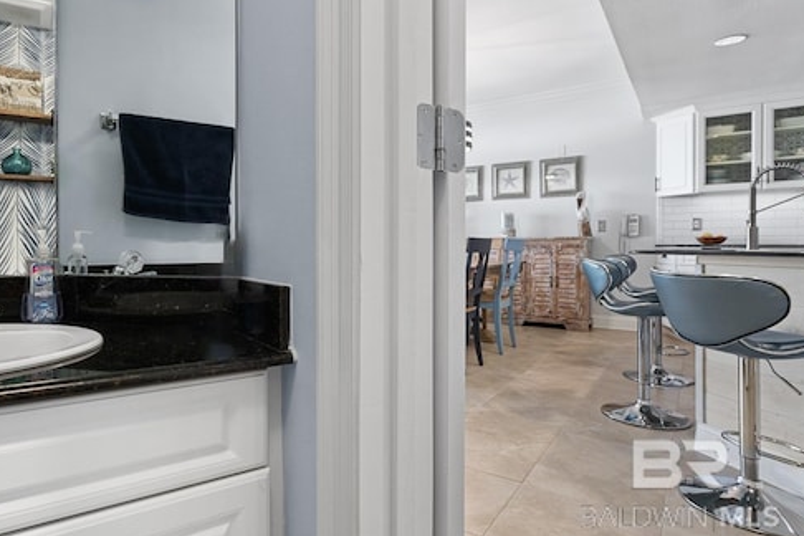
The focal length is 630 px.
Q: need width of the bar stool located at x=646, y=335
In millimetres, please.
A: 407 millimetres.
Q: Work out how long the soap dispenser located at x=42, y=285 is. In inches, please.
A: 8.1 inches.
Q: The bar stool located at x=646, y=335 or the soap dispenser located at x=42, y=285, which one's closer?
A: The soap dispenser.
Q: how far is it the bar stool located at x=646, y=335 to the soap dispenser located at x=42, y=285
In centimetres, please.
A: 293.9 centimetres.
